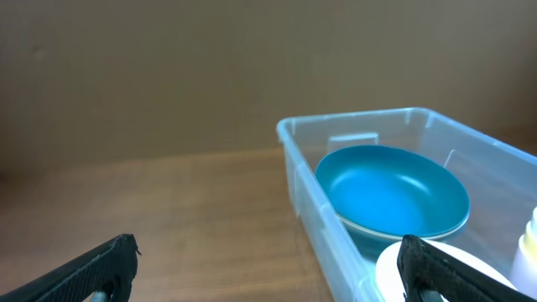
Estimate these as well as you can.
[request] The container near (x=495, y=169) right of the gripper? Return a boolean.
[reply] true
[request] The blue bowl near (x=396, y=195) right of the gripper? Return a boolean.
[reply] true
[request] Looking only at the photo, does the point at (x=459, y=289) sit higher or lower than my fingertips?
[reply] lower
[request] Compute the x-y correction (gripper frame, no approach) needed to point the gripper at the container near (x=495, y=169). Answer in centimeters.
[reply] 30.0 to the right / 10.5 down
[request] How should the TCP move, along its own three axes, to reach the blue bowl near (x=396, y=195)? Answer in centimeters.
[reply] 20.3 to the right / 18.1 down / 28.7 forward
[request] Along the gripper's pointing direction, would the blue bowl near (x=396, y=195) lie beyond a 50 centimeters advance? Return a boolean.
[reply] false
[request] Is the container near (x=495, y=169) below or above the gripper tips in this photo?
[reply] above
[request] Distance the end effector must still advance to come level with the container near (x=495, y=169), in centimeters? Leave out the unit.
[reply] 24.1
